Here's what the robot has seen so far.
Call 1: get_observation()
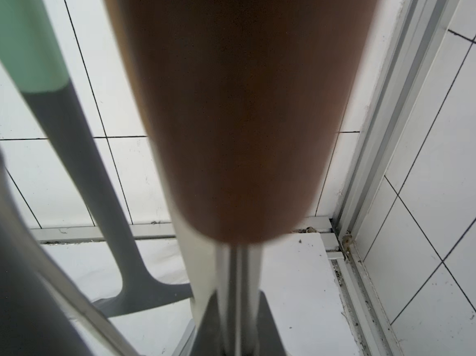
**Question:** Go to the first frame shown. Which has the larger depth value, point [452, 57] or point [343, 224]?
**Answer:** point [343, 224]

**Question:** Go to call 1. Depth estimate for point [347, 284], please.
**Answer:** 362 millimetres

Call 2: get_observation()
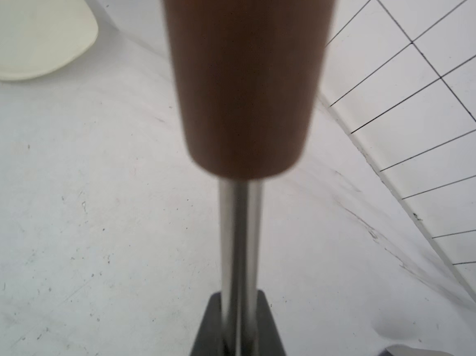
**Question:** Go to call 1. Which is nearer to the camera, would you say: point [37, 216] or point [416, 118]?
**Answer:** point [416, 118]

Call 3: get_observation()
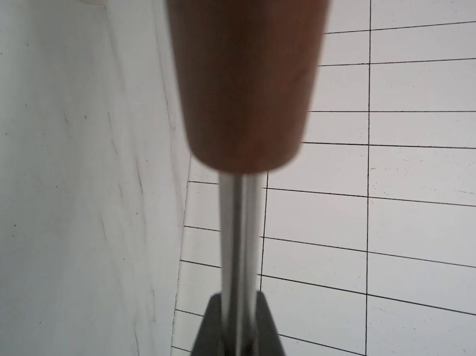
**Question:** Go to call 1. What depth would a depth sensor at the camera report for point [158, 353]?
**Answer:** 294 millimetres

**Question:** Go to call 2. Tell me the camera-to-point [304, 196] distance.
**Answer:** 361 millimetres

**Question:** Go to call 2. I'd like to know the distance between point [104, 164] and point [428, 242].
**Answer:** 475 millimetres

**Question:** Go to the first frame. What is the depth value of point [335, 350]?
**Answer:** 301 millimetres

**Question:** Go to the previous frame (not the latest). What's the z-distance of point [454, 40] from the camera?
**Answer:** 325 millimetres

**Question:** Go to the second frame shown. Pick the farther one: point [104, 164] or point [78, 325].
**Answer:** point [104, 164]

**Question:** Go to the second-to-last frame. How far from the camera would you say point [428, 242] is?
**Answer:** 445 millimetres

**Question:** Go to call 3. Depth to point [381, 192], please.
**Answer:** 434 millimetres

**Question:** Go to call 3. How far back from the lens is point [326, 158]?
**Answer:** 460 millimetres

